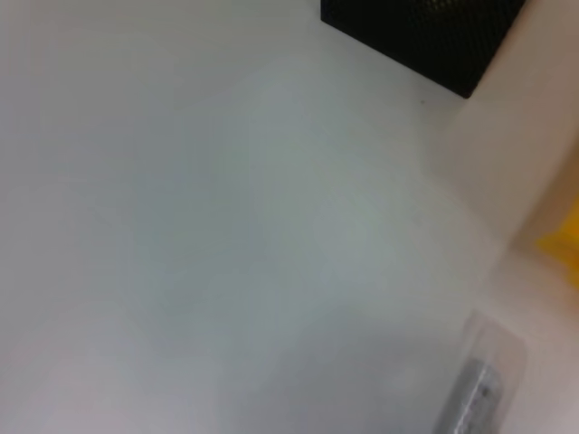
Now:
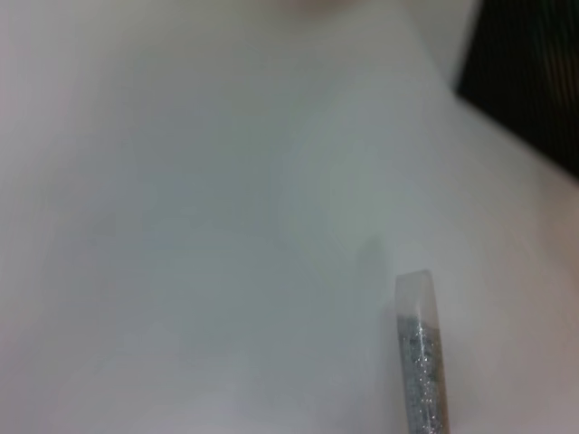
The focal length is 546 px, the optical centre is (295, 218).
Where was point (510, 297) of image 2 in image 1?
[393, 214]
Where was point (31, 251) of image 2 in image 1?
out of view
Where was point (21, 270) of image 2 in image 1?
out of view
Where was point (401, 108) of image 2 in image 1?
[253, 15]
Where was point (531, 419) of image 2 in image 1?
[426, 337]
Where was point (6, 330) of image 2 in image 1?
out of view
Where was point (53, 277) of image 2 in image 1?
out of view
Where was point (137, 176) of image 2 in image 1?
out of view
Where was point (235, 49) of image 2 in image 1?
out of view
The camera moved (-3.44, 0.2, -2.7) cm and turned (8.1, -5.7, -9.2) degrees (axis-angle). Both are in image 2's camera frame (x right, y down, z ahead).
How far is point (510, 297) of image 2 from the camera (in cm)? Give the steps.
In image 1: (393, 214)
Lens distortion: small
With the camera's turn undone = (393, 214) rotated by (-8.1, 5.7, 9.2) degrees = (445, 313)
Shift in x = 445 - 510 = -65 px
Pixels from centre = 445 - 295 = 150 px
Depth = (focal length * move right - pixels from centre * move ahead) / shift = (546 * (-3.44) - 150 * (-2.7)) / (-65) = (-1878.24 - (-405)) / (-65) = -1473.24 / (-65) = 22.7 cm
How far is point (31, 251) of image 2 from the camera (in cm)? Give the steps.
In image 1: out of view, so can't triangulate
Estimated depth ≈ 26.1 cm
